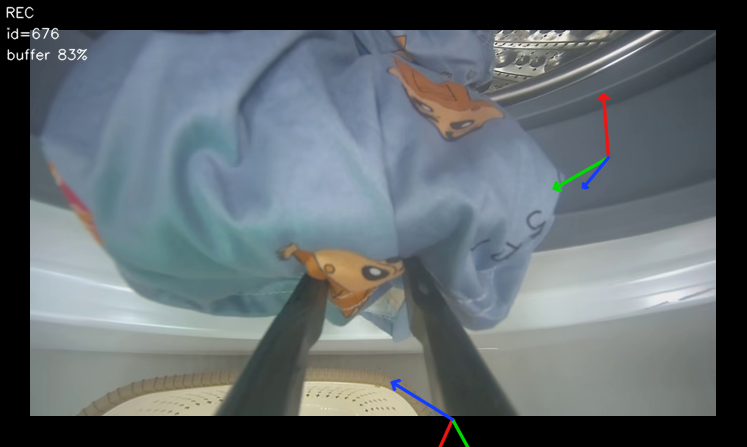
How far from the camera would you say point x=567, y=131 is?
I'd estimate 11.2 centimeters.
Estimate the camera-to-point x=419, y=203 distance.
I'd say 7.2 centimeters.
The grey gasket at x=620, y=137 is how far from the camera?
Approximately 9.6 centimeters.
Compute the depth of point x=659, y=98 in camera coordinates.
It's roughly 9.1 centimeters from the lens.
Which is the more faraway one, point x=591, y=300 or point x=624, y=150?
The more distant is point x=591, y=300.
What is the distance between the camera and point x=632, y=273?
12.7 centimeters or so.
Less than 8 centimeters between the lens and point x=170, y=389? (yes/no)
No.
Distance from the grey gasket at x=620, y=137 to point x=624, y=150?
Roughly 0.6 centimeters.
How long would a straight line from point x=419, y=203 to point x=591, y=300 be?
Straight line: 13.8 centimeters.
